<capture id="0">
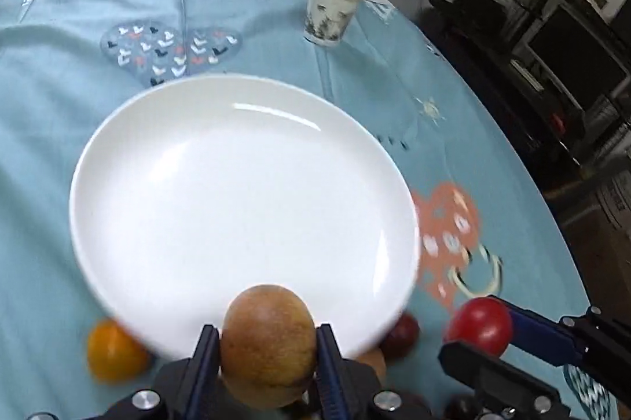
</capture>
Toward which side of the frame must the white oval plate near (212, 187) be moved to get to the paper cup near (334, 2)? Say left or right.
right
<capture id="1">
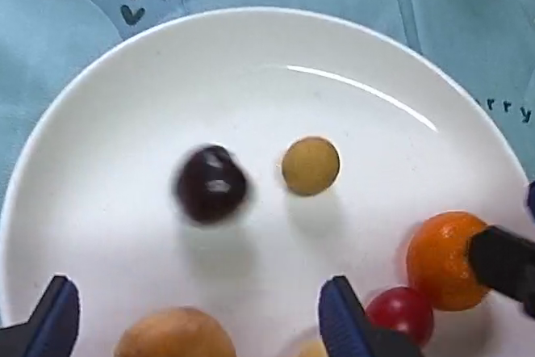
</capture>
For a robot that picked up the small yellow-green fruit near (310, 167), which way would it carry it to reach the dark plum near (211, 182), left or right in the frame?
left
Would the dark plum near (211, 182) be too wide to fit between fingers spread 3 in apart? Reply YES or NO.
NO
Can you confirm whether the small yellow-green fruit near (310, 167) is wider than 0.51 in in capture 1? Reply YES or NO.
YES
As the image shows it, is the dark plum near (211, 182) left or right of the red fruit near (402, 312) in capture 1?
left
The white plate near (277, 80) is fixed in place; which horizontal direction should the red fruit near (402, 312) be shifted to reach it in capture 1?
left
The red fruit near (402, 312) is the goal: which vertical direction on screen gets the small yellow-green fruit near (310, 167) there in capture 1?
down
